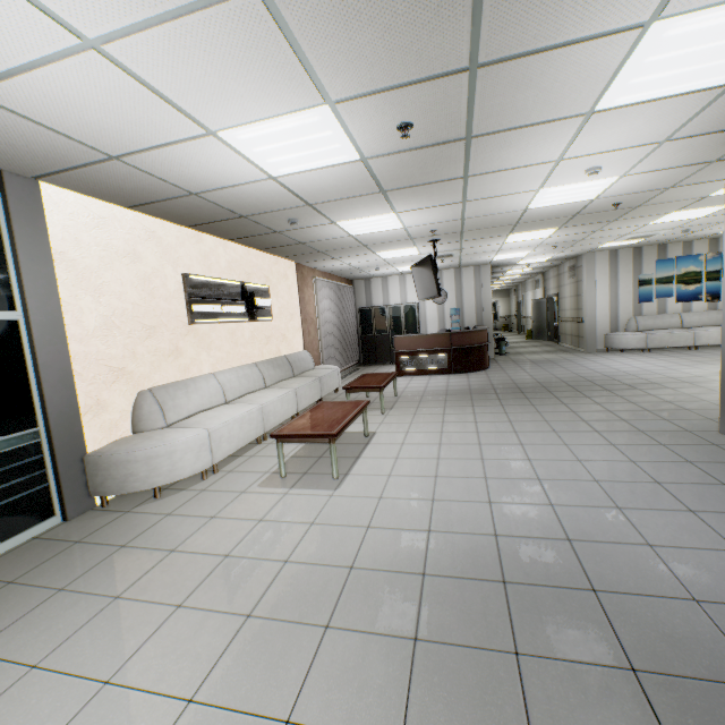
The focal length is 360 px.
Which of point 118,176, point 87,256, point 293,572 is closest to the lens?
point 293,572

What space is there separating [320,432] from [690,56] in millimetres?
4201

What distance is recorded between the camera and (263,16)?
1862 millimetres

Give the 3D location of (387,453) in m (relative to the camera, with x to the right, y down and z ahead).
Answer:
(0.32, 1.16, 4.62)

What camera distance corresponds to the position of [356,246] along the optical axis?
771 centimetres

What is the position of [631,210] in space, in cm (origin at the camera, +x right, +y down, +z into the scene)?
(496, -281, 669)

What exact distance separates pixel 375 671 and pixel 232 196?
4.57m

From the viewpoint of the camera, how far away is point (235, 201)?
175 inches

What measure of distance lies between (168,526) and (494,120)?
15.0ft

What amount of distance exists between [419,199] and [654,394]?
5.28 meters

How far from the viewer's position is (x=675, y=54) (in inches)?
96.0

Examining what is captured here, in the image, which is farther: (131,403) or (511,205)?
(511,205)

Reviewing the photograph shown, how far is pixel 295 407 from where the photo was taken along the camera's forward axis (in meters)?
6.53

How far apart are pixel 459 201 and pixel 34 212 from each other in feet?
16.1

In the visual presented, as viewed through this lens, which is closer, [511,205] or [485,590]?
[485,590]

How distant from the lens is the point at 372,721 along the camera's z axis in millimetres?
1551

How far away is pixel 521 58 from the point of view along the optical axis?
234cm

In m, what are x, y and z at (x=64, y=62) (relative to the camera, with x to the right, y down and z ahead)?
(-1.69, -1.70, 2.05)

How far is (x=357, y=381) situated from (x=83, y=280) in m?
4.56

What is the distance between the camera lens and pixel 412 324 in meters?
13.1

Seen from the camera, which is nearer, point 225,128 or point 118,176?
point 225,128

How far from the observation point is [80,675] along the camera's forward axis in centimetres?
188

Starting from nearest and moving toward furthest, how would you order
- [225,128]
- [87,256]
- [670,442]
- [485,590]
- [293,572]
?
[485,590], [293,572], [225,128], [87,256], [670,442]
